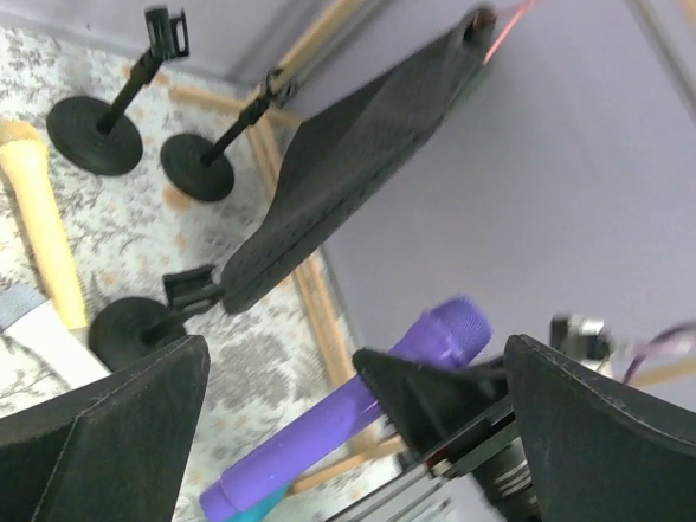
Prompt: Tell me if point (x=375, y=105) is nearer to the camera than 30cm. (yes/no)
Response: no

Prompt: How far do you reckon point (x=581, y=284) is from point (x=328, y=30)? Report lengths in cm. A rough figure will do.
Response: ~51cm

Prompt: What's the 3D distance point (x=92, y=72) to point (x=375, y=105)? Report lengths in cm. A rough figure will do.
Response: ~39cm

